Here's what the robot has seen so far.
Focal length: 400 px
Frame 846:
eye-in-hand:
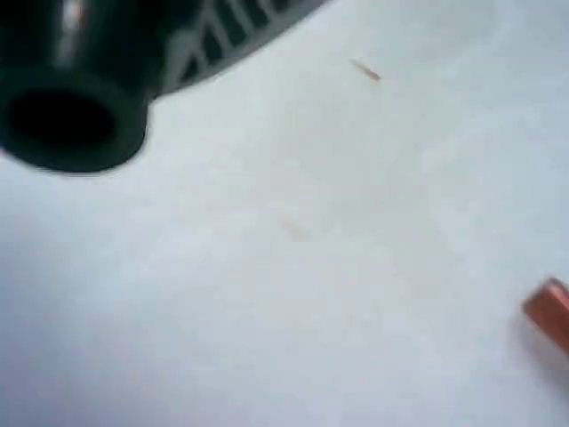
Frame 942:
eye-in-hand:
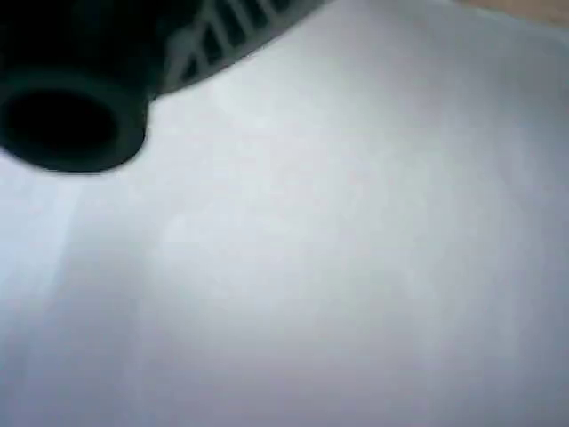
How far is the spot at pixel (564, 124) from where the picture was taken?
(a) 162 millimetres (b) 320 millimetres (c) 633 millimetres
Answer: (a)
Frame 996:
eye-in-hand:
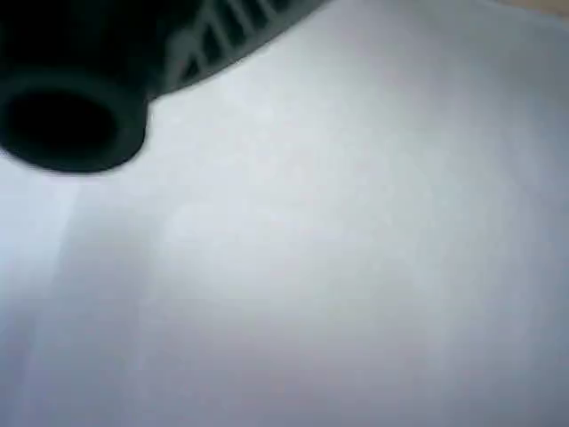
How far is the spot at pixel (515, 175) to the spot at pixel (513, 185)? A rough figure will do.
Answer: 5 millimetres.
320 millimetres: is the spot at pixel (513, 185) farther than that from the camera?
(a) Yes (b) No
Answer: (b)
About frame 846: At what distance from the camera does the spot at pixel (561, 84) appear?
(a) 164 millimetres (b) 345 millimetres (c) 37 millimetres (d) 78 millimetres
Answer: (a)
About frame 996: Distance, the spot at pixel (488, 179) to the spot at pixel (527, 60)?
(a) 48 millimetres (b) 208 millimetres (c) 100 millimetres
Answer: (a)
